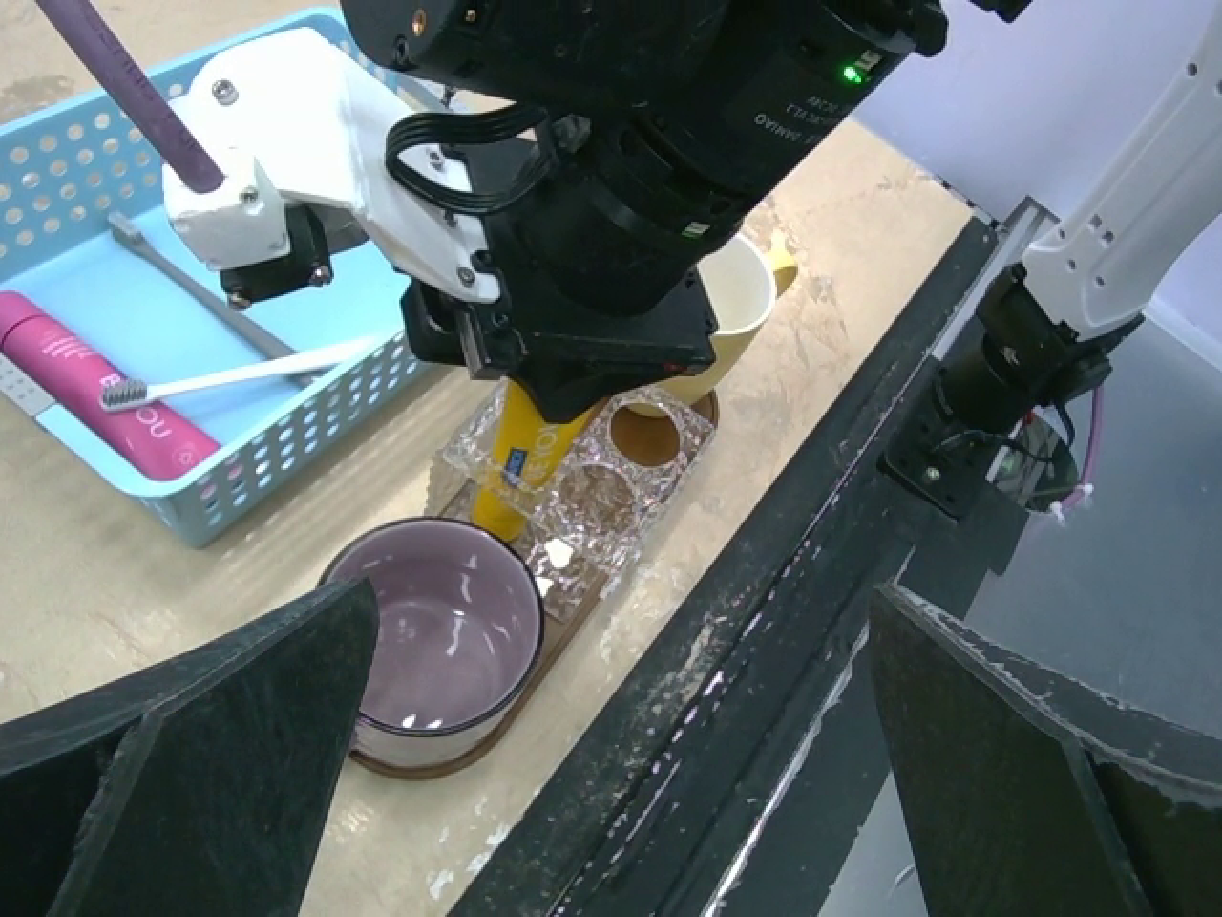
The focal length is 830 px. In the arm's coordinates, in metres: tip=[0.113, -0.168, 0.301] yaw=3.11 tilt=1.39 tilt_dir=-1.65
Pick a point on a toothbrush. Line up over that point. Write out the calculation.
Toothbrush: at (123, 396)
Where the gripper would land: (463, 823)
Error right in the picture ≈ -0.195 m
Error up in the picture ≈ 0.183 m
Picture right, in the arm's axes = (cos(yaw), sin(yaw)) = (cos(3.11), sin(3.11)) = (-1.000, 0.032)
Picture up, in the arm's axes = (-sin(yaw), cos(yaw)) = (-0.032, -1.000)
Move = error right * picture right + error up * picture up = -0.195 * (-1.000, 0.032) + 0.183 * (-0.032, -1.000) = (0.189, -0.189) m
New position = tip + move = (0.113, -0.168) + (0.189, -0.189) = (0.302, -0.357) m
Length of the move = sqrt(0.189^2 + (-0.189)^2) = 0.267 m
Lined up before the move (within 0.02 m)? 0.267 >= 0.02, so no
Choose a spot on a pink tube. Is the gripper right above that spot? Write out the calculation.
Pink tube: at (157, 440)
Where the gripper would land: (463, 823)
Error right in the picture ≈ -0.177 m
Error up in the picture ≈ 0.167 m
Picture right, in the arm's axes = (cos(yaw), sin(yaw)) = (cos(3.11), sin(3.11)) = (-1.000, 0.032)
Picture up, in the arm's axes = (-sin(yaw), cos(yaw)) = (-0.032, -1.000)
Move = error right * picture right + error up * picture up = -0.177 * (-1.000, 0.032) + 0.167 * (-0.032, -1.000) = (0.172, -0.173) m
New position = tip + move = (0.113, -0.168) + (0.172, -0.173) = (0.285, -0.341) m
Length of the move = sqrt(0.172^2 + (-0.173)^2) = 0.244 m
Lined up (within 0.02 m)? 0.244 >= 0.02, so no
